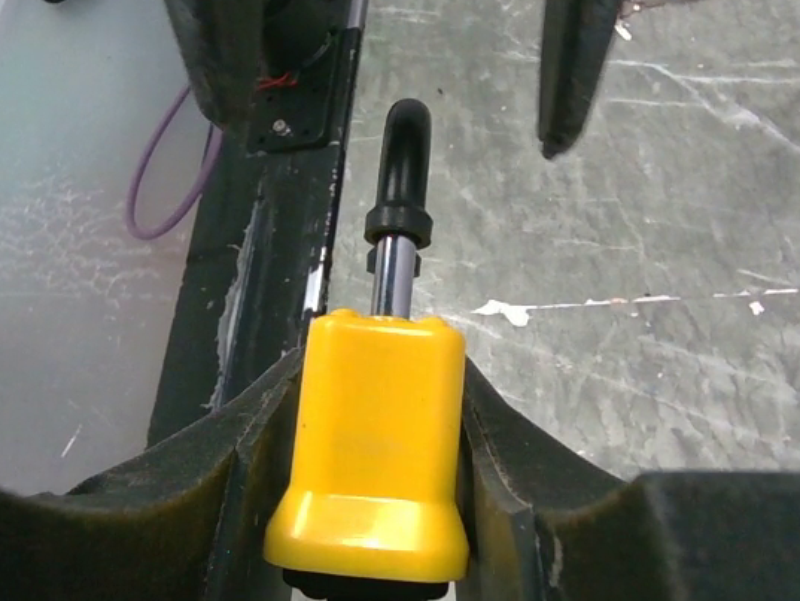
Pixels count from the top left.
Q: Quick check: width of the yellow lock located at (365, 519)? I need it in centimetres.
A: 2.2 cm
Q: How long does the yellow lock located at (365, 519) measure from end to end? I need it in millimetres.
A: 34 mm
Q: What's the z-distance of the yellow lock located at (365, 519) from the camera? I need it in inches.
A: 3.3 in
